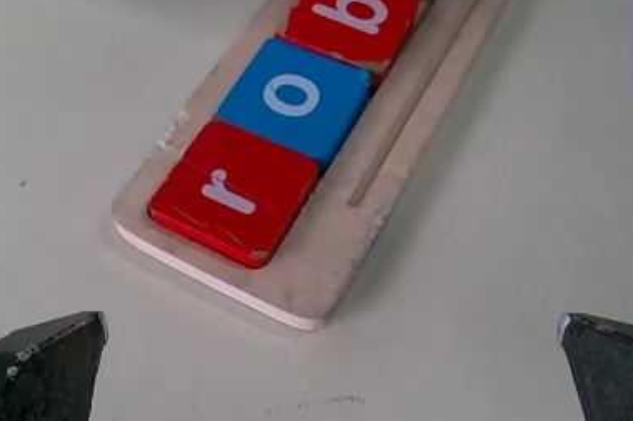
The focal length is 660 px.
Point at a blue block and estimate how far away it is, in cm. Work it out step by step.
Location: (295, 97)
Edges: (245, 70), (352, 125)
Span in the image = sqrt((352 - 245)**2 + (125 - 70)**2) = 120 px
Real span ~ 3.2 cm
Depth = focal length * real span / span in the image = 660 * 3.2 / 120 = 17.6 cm
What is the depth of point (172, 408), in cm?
15.0
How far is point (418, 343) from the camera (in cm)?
15.9
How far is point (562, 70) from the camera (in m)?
0.190
